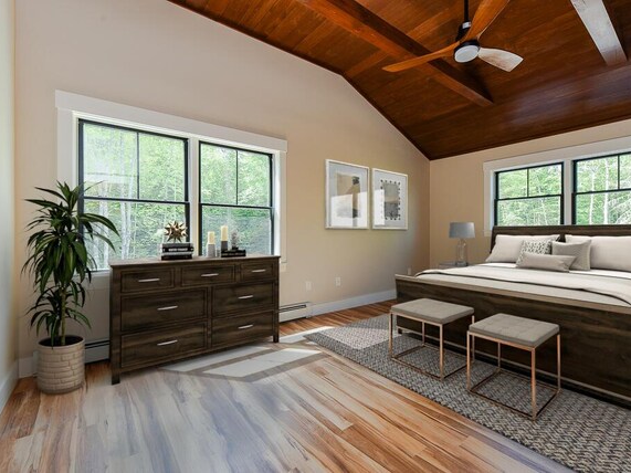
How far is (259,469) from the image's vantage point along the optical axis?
150cm

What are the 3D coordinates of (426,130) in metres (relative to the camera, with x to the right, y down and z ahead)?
(1.79, -1.71, 5.15)

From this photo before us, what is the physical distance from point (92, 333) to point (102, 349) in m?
0.17

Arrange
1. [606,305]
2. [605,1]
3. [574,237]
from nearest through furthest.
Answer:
[606,305]
[605,1]
[574,237]

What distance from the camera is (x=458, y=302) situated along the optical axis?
2.87 m

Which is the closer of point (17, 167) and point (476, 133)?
point (17, 167)

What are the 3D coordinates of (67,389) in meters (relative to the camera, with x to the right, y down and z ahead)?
(-1.70, 1.05, 2.18)

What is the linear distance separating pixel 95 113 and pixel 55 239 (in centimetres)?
119

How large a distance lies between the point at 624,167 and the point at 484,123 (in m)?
1.71

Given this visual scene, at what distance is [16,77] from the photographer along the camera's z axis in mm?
2406

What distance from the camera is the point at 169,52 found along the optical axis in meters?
3.10

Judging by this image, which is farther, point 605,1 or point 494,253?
point 494,253

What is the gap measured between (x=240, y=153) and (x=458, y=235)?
333 cm

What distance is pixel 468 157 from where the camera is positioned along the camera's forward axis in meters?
5.26

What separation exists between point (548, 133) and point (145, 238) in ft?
17.1

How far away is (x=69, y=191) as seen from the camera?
2230mm

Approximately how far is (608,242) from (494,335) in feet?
8.13

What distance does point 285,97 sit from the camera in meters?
3.95

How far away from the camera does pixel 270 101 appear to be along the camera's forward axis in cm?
381

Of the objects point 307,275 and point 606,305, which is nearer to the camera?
point 606,305

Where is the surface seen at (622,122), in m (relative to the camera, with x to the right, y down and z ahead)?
(3.65, -1.36, 3.77)

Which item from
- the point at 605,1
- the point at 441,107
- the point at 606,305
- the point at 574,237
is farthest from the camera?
the point at 441,107

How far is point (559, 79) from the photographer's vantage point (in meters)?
3.54
